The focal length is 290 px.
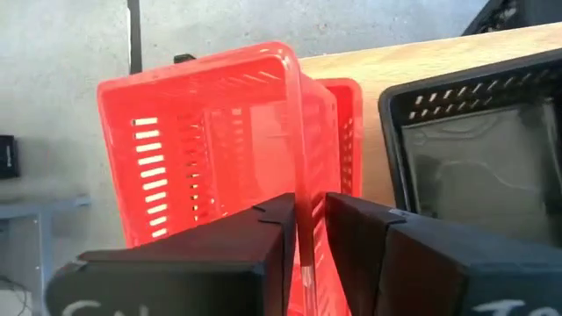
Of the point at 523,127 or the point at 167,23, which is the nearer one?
the point at 523,127

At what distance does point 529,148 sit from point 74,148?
166.5 cm

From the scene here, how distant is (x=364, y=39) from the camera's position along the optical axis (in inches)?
37.24

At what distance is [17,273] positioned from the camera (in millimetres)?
1166

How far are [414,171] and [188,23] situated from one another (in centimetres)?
129.7

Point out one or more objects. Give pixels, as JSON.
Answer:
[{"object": "red basket", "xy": [211, 140]}]

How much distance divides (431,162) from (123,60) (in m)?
1.489

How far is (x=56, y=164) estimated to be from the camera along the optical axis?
4.527 feet

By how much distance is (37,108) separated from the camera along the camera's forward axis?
141.6 cm

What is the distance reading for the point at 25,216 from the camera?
1170mm

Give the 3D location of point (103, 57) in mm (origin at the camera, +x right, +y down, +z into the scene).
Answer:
(-863, -494, 1348)

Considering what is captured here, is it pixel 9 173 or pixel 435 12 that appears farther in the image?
pixel 9 173

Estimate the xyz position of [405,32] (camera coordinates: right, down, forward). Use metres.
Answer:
(0.396, -0.417, 0.915)

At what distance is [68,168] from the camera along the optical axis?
4.481 feet

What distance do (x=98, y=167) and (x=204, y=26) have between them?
2.672ft

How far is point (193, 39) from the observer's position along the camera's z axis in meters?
1.224

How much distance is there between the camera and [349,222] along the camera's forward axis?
0.256 ft

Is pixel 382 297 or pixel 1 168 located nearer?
pixel 382 297
